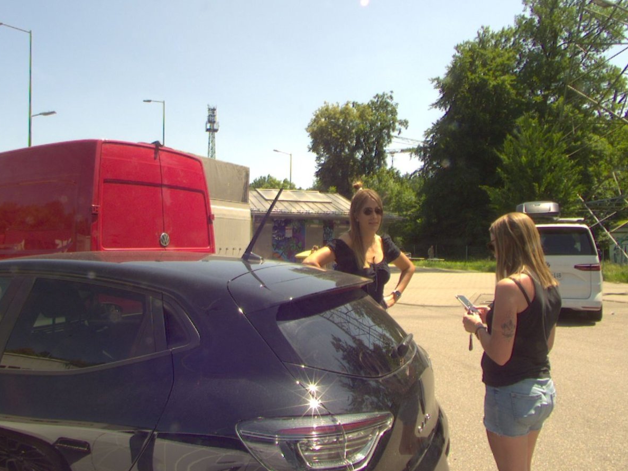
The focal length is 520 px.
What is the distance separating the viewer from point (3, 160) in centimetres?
554

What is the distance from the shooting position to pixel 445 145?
51070 millimetres

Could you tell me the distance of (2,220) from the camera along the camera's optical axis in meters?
5.35

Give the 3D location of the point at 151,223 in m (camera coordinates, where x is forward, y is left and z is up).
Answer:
(5.22, 1.69, 0.12)

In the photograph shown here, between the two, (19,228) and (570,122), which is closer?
(19,228)

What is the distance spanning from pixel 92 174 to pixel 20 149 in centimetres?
131

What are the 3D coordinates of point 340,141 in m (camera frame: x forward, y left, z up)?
(62.57, -2.93, 10.75)

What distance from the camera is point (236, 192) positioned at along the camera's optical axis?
361 inches

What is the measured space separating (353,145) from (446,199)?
17.8 meters

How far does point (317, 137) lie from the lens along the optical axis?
2546 inches

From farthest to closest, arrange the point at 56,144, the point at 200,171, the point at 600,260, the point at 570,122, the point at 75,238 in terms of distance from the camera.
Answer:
1. the point at 570,122
2. the point at 600,260
3. the point at 200,171
4. the point at 56,144
5. the point at 75,238

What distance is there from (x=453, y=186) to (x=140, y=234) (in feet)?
173

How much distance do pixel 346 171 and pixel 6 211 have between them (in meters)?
61.4

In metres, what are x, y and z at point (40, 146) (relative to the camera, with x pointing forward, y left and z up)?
(5.18, 2.88, 0.91)

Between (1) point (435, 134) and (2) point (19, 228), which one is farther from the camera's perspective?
(1) point (435, 134)

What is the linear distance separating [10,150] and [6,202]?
1.95ft

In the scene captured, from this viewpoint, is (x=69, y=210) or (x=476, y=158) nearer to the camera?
(x=69, y=210)

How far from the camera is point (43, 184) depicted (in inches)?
199

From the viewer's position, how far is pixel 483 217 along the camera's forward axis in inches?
2033

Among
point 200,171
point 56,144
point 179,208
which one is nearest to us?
point 56,144

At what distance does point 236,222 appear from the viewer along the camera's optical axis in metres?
9.10

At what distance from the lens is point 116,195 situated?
193 inches

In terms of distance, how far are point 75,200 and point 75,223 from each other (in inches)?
9.2
